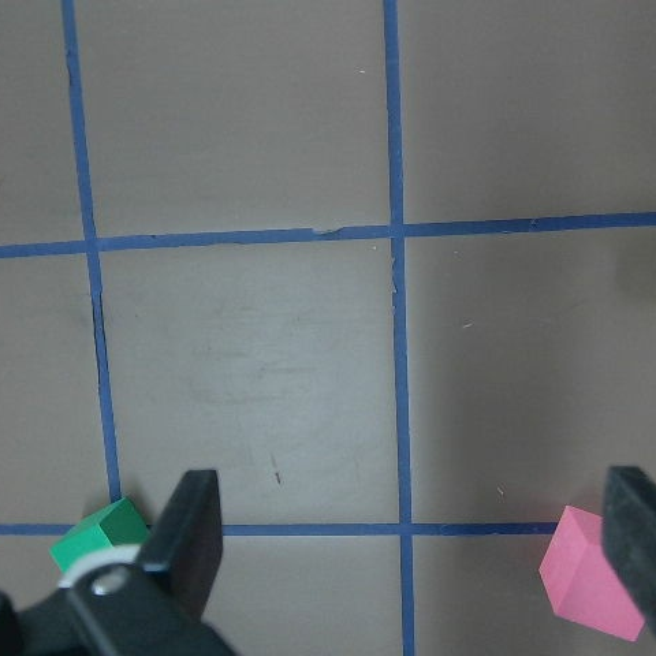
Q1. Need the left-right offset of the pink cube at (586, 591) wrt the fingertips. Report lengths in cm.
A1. Should be 13.8 centimeters to the right.

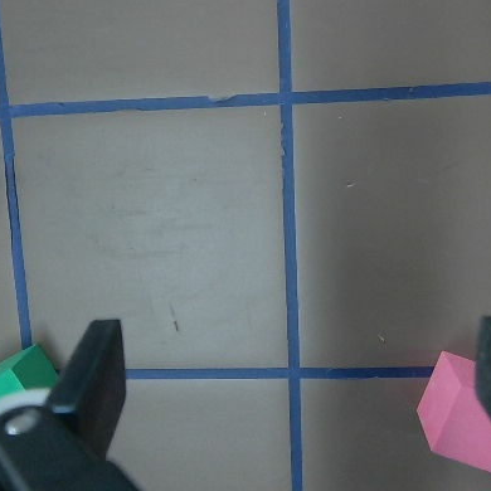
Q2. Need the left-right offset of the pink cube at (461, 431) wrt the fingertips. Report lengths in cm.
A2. Should be 13.8 centimeters to the right.

